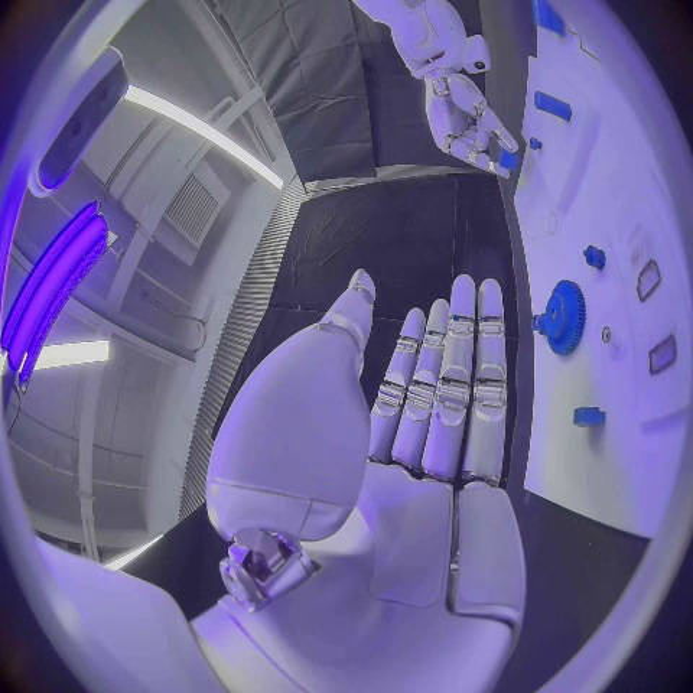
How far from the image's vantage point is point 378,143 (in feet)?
3.173

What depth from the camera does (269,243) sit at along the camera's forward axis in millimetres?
1347

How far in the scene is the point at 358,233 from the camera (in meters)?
0.973

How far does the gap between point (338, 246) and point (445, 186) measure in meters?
0.648

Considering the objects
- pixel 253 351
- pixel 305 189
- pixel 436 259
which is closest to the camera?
pixel 436 259

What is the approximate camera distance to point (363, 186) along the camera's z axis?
1095 millimetres

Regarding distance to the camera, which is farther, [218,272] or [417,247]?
[218,272]

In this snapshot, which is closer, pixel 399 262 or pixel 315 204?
pixel 399 262

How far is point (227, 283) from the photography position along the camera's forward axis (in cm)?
140.5

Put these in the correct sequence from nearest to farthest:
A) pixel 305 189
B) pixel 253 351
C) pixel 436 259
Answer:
pixel 436 259, pixel 253 351, pixel 305 189

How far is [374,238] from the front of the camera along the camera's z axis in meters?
0.914

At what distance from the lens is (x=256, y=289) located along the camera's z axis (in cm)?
123.3

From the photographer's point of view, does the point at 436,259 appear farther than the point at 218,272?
No

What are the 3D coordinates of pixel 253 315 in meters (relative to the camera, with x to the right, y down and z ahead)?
(-0.613, -0.177, 1.159)

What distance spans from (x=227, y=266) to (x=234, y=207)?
785mm

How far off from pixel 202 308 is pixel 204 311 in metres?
0.043

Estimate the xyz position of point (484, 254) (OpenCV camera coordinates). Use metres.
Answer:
(0.542, -0.305, 0.636)

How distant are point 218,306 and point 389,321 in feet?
4.451

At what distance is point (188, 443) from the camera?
105.2 centimetres

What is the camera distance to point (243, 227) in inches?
63.94

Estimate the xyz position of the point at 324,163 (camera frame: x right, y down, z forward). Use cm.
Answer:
(-16.8, -101.0, 109.3)

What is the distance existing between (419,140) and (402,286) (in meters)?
0.849

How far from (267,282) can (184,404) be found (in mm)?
1008
